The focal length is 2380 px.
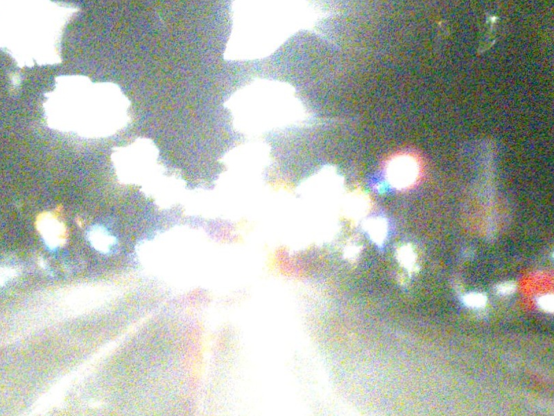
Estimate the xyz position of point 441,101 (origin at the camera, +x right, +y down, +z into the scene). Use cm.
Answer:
(382, -247, 5541)

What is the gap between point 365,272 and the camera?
55.5m

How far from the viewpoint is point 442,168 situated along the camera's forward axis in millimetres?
55300

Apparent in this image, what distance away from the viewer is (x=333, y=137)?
2184 inches

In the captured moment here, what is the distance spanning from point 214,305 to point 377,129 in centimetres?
1434

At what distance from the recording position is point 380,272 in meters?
55.5

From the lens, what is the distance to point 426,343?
5554 cm

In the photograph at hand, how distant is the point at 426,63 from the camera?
5538cm

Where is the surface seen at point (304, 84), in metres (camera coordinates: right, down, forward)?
(0.65, -2.86, 55.54)

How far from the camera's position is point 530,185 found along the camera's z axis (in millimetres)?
58015

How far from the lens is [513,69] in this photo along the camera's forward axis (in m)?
55.1

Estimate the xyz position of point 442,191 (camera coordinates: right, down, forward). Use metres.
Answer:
(3.84, -0.38, 55.40)

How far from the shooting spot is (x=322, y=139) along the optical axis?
182 feet
